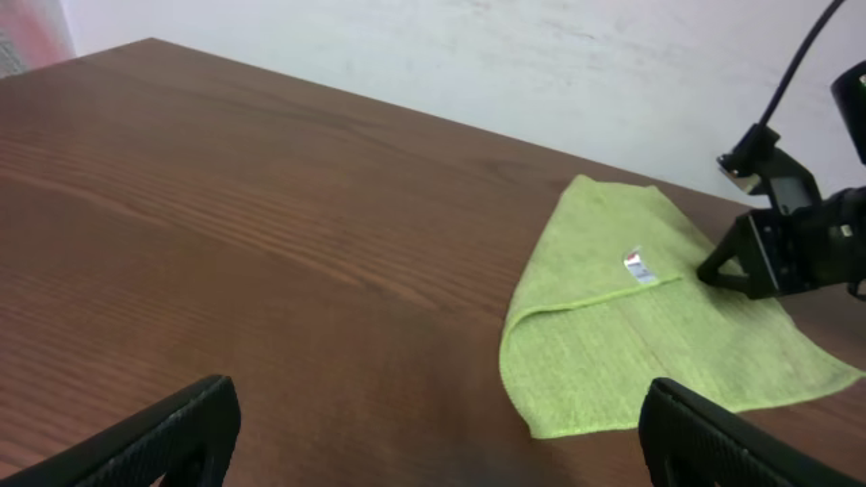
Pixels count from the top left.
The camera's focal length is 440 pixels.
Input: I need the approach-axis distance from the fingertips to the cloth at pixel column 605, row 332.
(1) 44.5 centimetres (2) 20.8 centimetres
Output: (2)
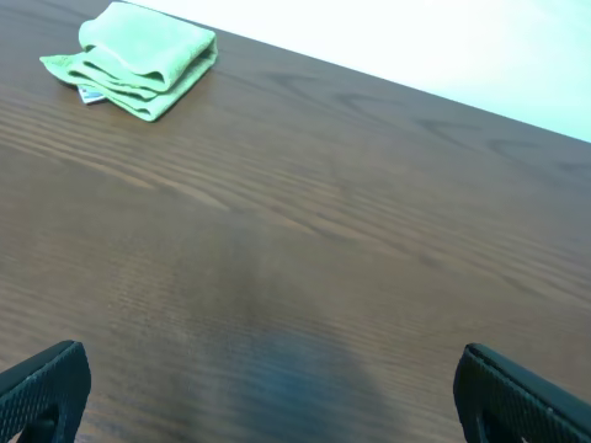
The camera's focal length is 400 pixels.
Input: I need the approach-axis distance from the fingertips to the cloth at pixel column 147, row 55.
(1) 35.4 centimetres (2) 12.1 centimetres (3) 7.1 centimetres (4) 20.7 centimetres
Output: (1)
